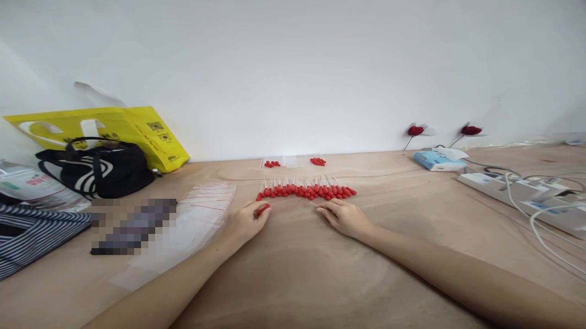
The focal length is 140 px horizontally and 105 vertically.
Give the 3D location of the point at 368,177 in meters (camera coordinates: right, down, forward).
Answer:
(0.229, 0.056, 0.482)

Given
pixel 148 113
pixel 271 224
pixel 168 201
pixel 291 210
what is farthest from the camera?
pixel 148 113

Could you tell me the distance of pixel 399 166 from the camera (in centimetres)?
55.3

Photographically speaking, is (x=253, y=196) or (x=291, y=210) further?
(x=253, y=196)

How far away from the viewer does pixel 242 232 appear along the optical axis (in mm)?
257

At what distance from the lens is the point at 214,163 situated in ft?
2.025

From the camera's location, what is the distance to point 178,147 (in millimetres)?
608

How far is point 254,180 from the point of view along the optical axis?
1.580 feet

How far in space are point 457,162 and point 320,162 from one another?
1.480ft

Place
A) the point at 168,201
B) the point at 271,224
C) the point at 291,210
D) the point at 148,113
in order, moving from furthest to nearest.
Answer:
the point at 148,113, the point at 168,201, the point at 291,210, the point at 271,224

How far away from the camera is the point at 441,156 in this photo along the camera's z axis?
51.6 cm

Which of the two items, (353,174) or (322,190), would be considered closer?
(322,190)

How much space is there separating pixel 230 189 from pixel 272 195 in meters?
0.137

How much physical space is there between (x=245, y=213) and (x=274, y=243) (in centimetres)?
9.6

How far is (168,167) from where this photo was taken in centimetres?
55.1

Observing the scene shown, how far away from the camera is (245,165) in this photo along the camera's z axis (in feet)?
1.929

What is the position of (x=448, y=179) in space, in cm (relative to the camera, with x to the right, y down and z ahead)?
(47.2, 6.5, 45.8)

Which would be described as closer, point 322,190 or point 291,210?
point 291,210

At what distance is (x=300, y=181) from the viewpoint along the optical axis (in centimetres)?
45.1

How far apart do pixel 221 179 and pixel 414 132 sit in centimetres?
79.1

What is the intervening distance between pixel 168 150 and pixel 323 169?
62.8cm

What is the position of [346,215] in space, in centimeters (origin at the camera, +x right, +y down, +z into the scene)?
(8.7, 12.6, 27.0)

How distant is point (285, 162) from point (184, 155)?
44.3cm
